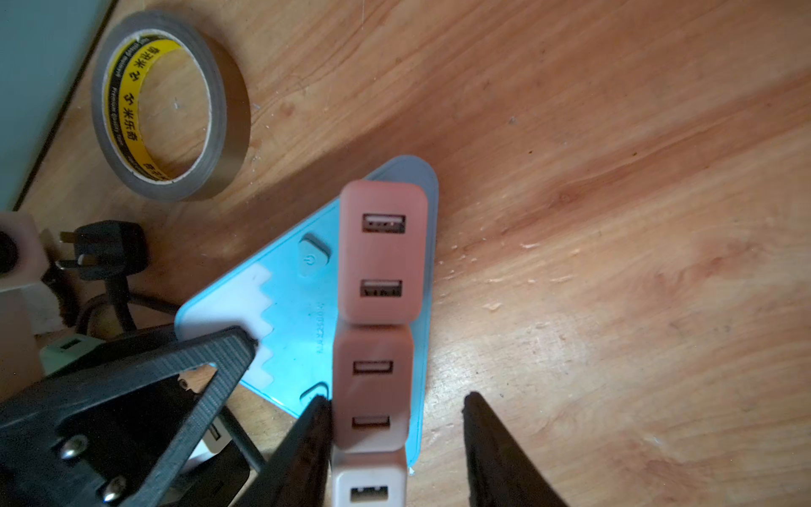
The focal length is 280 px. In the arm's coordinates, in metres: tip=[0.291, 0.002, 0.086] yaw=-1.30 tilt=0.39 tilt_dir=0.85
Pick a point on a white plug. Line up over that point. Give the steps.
White plug: pixel (369, 478)
Where the gripper would land: (399, 409)
Gap right in the picture ≈ -0.005 m
Gap up in the picture ≈ -0.012 m
Picture right, in the arm's axes = (cos(yaw), sin(yaw)) = (cos(-1.30), sin(-1.30)) = (0.267, -0.964)
Picture up, in the arm's axes = (-sin(yaw), cos(yaw)) = (0.964, 0.267)
Move = gap right · picture right + gap up · picture up = -0.005 · (0.267, -0.964) + (-0.012) · (0.964, 0.267) = (-0.013, 0.002) m
Goal = tip + move = (0.291, 0.002) + (-0.013, 0.002) = (0.278, 0.004) m
Distance to move = √((-0.013)² + 0.002²) = 0.013 m
Lined up before moving (within 0.02 m)? 0.013 < 0.02, so yes
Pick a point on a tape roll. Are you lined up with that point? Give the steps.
Tape roll: pixel (171, 110)
Where the gripper would land: (399, 409)
Gap right in the picture ≈ -0.168 m
Gap up in the picture ≈ 0.118 m
Picture right, in the arm's axes = (cos(yaw), sin(yaw)) = (cos(-1.30), sin(-1.30)) = (0.267, -0.964)
Picture up, in the arm's axes = (-sin(yaw), cos(yaw)) = (0.964, 0.267)
Move = gap right · picture right + gap up · picture up = -0.168 · (0.267, -0.964) + 0.118 · (0.964, 0.267) = (0.069, 0.193) m
Goal = tip + move = (0.291, 0.002) + (0.069, 0.193) = (0.360, 0.195) m
Distance to move = √(0.069² + 0.193²) = 0.205 m
Lined up (within 0.02 m)? 0.205 ≥ 0.02, so no
